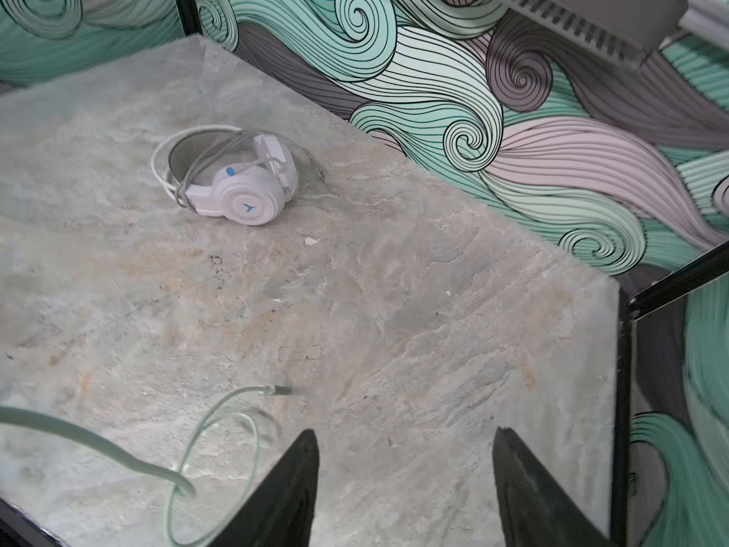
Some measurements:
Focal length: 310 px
Lining my fingers up with the white headphones at 242,190 takes a sideways move of 0.226m left.
The along-axis distance from the fingertips to the white headphones at 242,190 works out to 0.377m.
